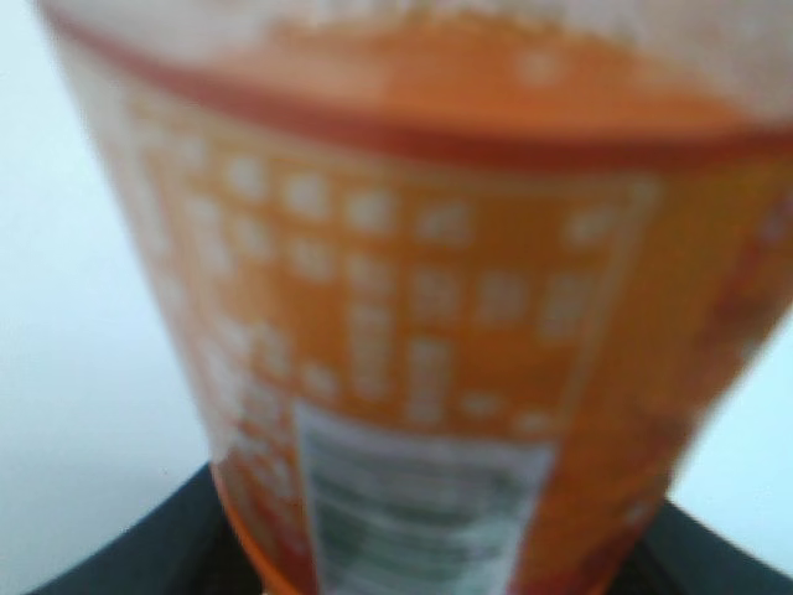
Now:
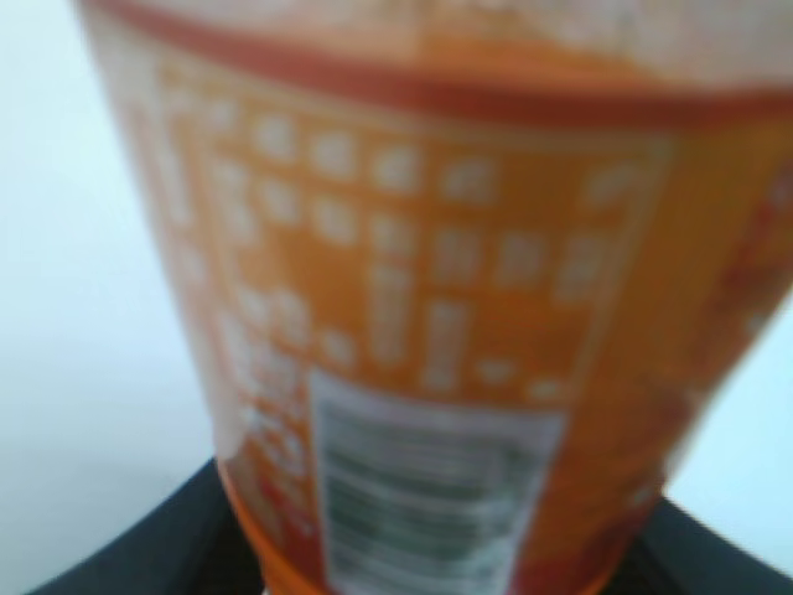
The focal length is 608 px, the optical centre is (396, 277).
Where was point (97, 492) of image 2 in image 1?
[92, 498]
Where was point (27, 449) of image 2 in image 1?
[22, 454]
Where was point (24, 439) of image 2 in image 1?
[19, 444]
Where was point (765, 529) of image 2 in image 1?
[763, 536]
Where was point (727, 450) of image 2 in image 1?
[726, 456]
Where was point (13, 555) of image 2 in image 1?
[7, 562]
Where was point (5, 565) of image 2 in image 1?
[0, 572]
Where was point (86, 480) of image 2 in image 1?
[81, 486]
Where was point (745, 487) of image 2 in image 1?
[743, 493]
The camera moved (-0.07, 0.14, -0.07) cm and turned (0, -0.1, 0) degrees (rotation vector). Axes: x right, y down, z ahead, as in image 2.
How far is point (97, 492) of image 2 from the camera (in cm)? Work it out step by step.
In image 1: (92, 498)
Lens distortion: small
Corrected for the turn = (92, 498) rotated by (0, 0.1, 0) degrees = (93, 498)
Disparity in y = 498 - 492 = 6 px, too small to triangulate
Depth ≈ 16.6 cm
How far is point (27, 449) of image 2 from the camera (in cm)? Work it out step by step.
In image 1: (22, 454)
Lens distortion: small
Corrected for the turn = (22, 454) rotated by (0, 0.1, 0) degrees = (23, 454)
Disparity in y = 454 - 449 = 5 px, too small to triangulate
Depth ≈ 17.6 cm
